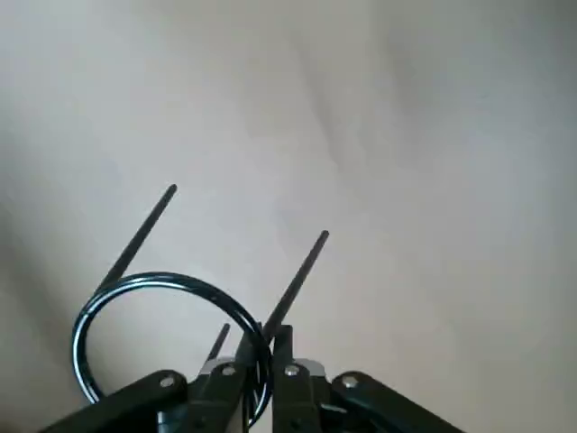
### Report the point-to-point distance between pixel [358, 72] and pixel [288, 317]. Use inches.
9.6

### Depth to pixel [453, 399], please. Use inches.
14.8

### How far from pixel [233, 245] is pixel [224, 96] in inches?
5.5

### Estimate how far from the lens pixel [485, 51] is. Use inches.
10.8

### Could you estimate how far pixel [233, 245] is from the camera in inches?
13.6

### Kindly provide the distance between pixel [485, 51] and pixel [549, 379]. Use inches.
12.9

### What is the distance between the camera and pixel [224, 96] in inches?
12.0

